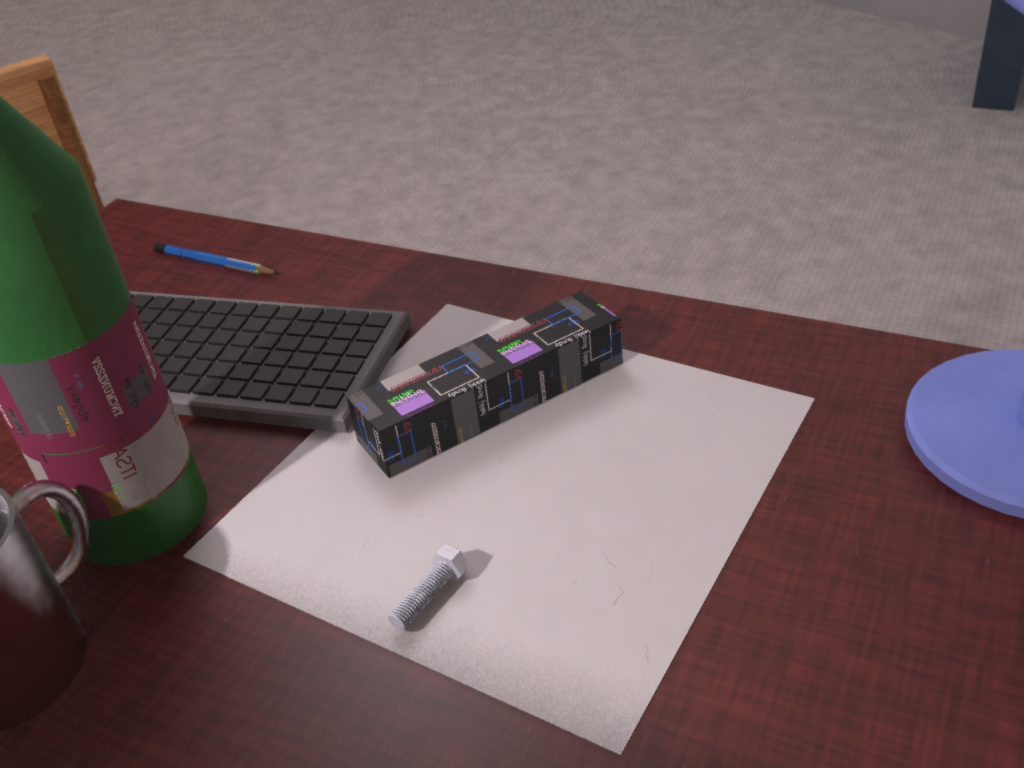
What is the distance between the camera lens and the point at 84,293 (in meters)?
0.53

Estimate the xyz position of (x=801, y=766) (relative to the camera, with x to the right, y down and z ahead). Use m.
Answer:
(0.136, 0.179, 0.484)

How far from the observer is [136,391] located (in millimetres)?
580

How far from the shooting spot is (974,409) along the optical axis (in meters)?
0.65

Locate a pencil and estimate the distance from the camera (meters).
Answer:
[212, 259], 0.902 meters

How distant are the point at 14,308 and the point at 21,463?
0.24 meters

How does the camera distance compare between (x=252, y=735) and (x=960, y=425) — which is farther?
(x=960, y=425)

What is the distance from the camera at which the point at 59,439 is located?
56.8 cm

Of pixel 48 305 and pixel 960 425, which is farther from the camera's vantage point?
pixel 960 425

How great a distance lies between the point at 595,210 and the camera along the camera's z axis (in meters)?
2.84

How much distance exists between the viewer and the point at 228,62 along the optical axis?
13.254ft

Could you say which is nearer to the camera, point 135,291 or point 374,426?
point 374,426

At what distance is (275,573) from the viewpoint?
61.2 cm

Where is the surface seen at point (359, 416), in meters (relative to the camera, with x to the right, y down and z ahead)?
(-0.098, 0.021, 0.665)

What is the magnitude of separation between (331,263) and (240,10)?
4.10m

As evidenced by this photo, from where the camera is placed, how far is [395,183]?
3083 millimetres

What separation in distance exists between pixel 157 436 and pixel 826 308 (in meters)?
2.01

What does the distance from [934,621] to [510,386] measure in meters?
0.29

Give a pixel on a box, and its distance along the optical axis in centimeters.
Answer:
[484,382], 67.1 centimeters
